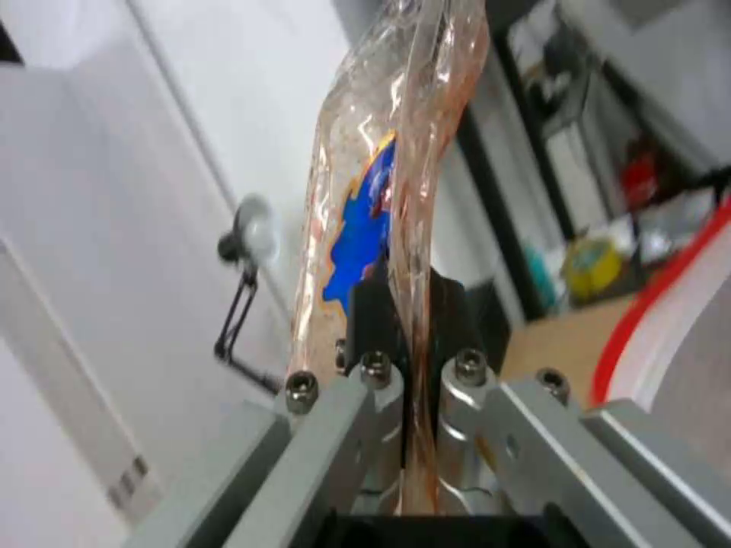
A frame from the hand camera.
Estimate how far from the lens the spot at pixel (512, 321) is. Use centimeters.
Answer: 81.1 centimeters.
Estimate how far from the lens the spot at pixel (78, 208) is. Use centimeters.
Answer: 100.4 centimeters.
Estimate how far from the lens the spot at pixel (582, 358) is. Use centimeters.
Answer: 58.4 centimeters.
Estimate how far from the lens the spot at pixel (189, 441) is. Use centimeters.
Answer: 106.7 centimeters.
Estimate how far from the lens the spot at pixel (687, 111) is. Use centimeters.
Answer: 229.1 centimeters.
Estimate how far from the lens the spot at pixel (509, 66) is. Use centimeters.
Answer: 120.4 centimeters.
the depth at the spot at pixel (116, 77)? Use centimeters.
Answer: The depth is 104.0 centimeters.
